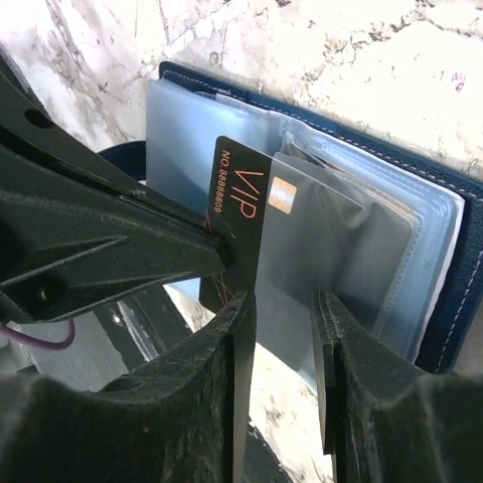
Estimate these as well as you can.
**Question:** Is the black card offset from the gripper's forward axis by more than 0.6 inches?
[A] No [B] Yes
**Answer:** B

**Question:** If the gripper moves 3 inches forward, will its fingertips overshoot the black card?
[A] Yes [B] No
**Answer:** A

